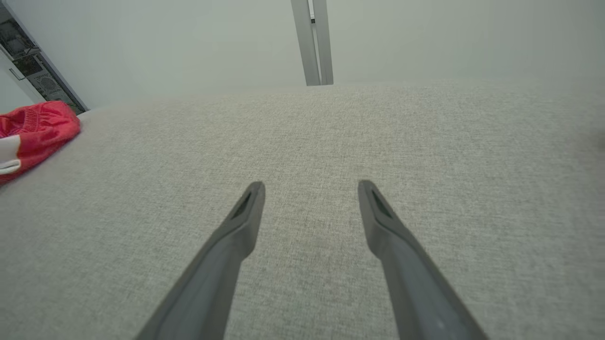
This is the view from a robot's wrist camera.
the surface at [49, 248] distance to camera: 17 cm
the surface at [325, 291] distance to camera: 12 cm
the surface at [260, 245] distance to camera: 14 cm
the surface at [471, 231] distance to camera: 12 cm
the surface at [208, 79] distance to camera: 72 cm
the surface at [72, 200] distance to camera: 21 cm
